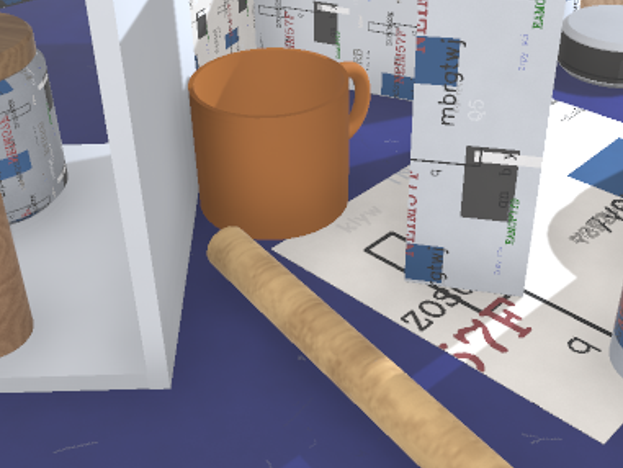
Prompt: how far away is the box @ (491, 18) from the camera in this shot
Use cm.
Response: 37.8 cm

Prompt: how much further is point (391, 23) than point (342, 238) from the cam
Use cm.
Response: 11.0 cm

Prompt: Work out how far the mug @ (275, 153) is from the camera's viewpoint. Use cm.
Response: 47.2 cm

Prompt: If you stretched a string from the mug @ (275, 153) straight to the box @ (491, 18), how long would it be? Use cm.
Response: 14.3 cm

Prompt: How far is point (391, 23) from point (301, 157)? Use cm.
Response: 18.5 cm

